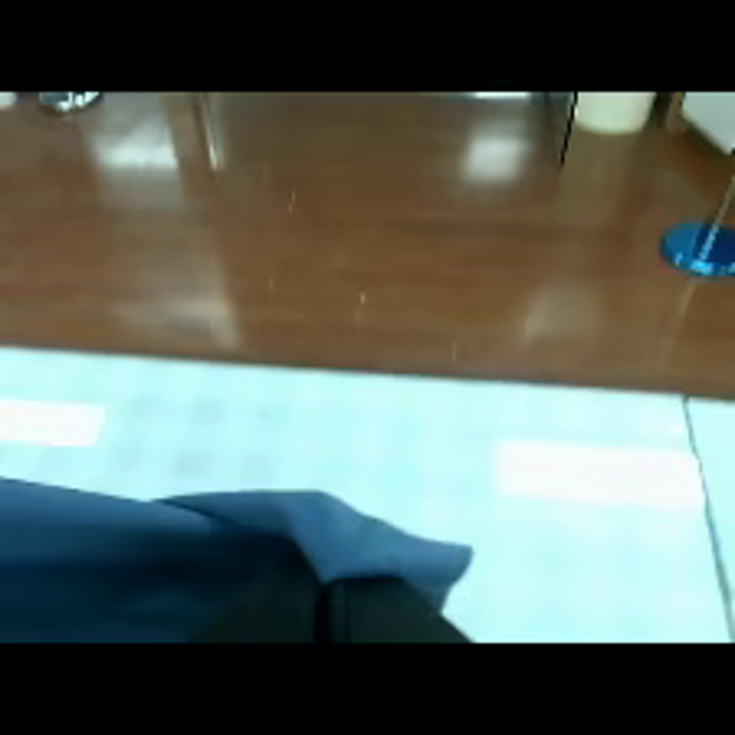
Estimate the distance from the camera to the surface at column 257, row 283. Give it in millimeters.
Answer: 990 mm
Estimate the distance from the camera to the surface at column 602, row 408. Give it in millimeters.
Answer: 816 mm
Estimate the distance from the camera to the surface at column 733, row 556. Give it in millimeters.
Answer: 692 mm
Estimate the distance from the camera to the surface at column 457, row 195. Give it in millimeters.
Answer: 1108 mm
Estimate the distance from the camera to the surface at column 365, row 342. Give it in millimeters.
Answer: 916 mm
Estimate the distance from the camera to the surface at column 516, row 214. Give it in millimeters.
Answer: 1071 mm
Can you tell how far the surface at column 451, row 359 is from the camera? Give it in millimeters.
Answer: 894 mm
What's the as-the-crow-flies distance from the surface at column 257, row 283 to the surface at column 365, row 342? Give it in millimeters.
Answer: 178 mm
